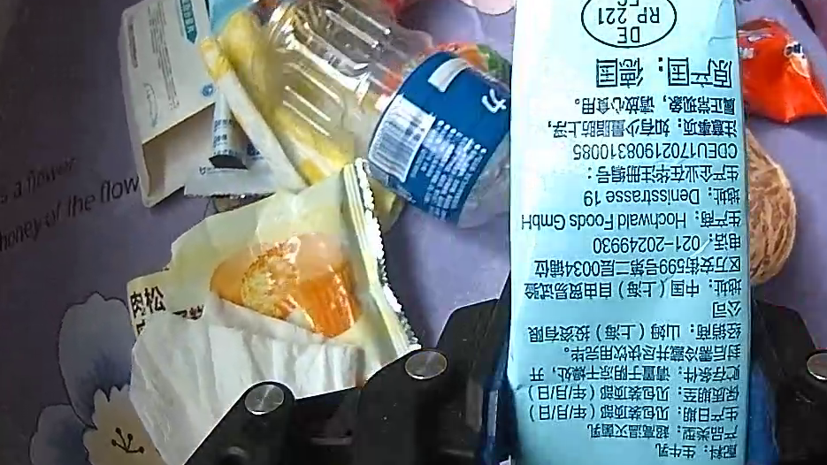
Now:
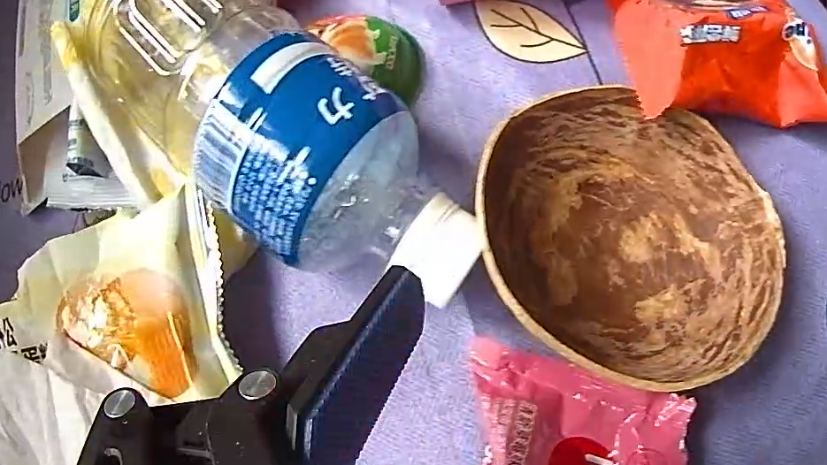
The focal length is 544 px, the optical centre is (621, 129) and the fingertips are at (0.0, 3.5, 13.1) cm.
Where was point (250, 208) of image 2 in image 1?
[428, 174]
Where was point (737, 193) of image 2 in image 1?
[757, 166]
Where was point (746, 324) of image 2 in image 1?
[772, 253]
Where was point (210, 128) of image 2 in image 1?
[395, 116]
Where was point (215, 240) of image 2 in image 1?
[372, 209]
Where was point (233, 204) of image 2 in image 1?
[409, 173]
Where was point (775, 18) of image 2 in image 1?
[778, 41]
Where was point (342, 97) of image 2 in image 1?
[496, 95]
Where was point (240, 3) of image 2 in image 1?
[396, 28]
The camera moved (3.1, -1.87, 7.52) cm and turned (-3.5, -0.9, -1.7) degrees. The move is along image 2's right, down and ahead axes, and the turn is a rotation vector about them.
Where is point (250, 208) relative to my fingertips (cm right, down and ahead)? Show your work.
Same point in image 1: (428, 174)
Lens distortion: too large to triangulate
Depth ≈ 12.3 cm
Right of the camera ≈ -10.2 cm
Down from the camera ≈ 2.2 cm
From the fingertips = (right, down, depth) − fingertips = (-10.2, 2.2, 12.3) − (0.0, 3.5, 13.1) = (-10.2, -1.3, -0.8) cm
If I closed now, would that point be between the fingertips? no
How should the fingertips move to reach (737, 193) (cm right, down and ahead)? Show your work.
Same point in image 1: (757, 166)
Lens distortion: small
Without the rotation = (757, 166) rotated by (3.5, 0.9, 1.7) degrees = (765, 137)
Parallax in y = 137 − 193 = -56 px
Pixels from centre = 137 − 129 = 8 px
Depth = (focal length × move down − pixels from centre × move ahead) / parallax = (544 × (-1.87) − 8 × 7.52) / (-56) = (-1017.28 − 60.16) / (-56) = -1077.44 / (-56) = 19.2 cm
Right of the camera = (x − centre x) × depth / focal length = (737 − 621) × 19.2 / 544 = 4.1 cm
Down from the camera = (y − centre y) × depth / focal length = (193 − 129) × 19.2 / 544 = 2.3 cm
From the fingertips = (right, down, depth) − fingertips = (4.1, 2.3, 19.2) − (0.0, 3.5, 13.1) = (4.1, -1.2, 6.1) cm
If I closed now, would that point be between the fingertips? no
